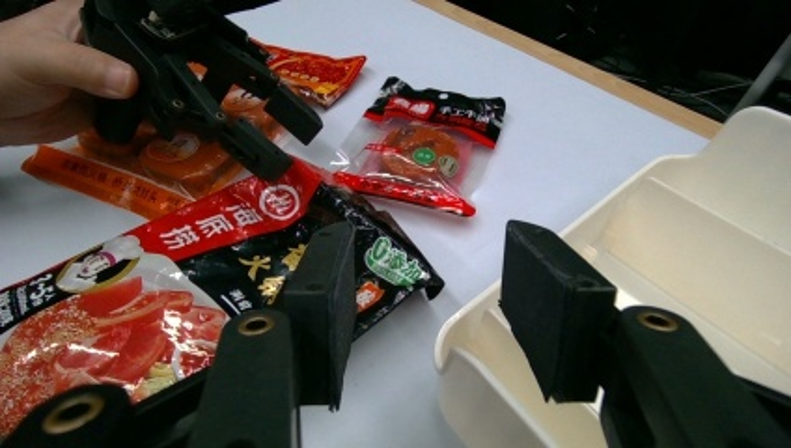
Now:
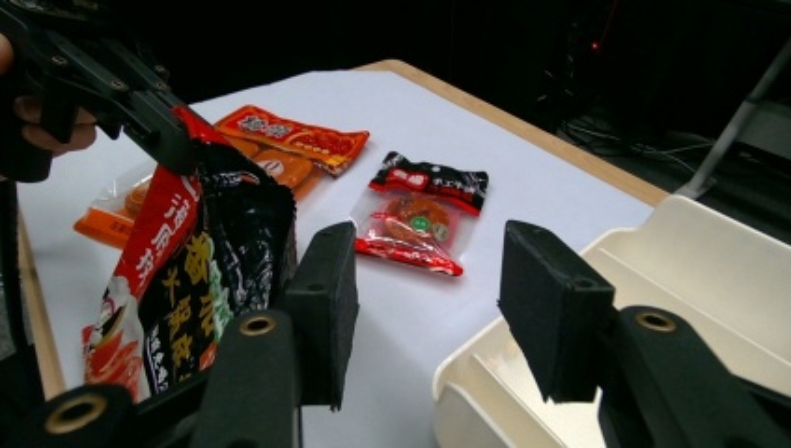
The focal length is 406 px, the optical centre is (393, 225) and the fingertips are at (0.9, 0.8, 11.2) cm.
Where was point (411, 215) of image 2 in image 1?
[413, 147]
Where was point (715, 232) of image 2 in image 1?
out of view
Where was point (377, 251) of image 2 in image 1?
[373, 188]
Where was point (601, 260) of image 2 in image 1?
[651, 191]
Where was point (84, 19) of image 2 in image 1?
out of view
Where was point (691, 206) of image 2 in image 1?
[777, 120]
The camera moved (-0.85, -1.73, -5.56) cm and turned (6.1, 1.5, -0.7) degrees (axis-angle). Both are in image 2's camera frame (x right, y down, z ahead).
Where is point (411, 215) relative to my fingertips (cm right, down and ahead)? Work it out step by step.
Same point in image 1: (413, 147)
Lens distortion: small
With the camera's turn undone = (413, 147) rotated by (-6.1, -1.5, 0.7) degrees = (403, 191)
Shift in y = 191 - 215 = -24 px
Pixels from centre = 191 - 225 = -34 px
Depth = (focal length * move down - pixels from centre * move ahead) / shift = (406 * (-1.73) - (-34) * (-5.56)) / (-24) = (-702.38 - 189.04) / (-24) = -891.42 / (-24) = 37.1 cm
Right of the camera = (x - centre x) * depth / focal length = (411 - 393) * 37.1 / 406 = 1.6 cm
Down from the camera = (y - centre y) * depth / focal length = (215 - 225) * 37.1 / 406 = -0.9 cm
Offset = (right, down, depth) - fingertips = (1.6, -0.9, 37.1) - (0.9, 0.8, 11.2) = (0.7, -1.7, 25.9) cm
Is that point where the fingertips would close? no
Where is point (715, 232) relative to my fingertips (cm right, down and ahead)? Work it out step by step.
Same point in image 1: out of view, so can't triangulate
Depth ~ 27.6 cm
Right of the camera ~ 22.1 cm
Down from the camera ~ 0.5 cm
Offset = (right, down, depth) - fingertips = (22.1, 0.5, 27.6) - (0.9, 0.8, 11.2) = (21.2, -0.3, 16.4) cm
Is that point where the fingertips would close? no
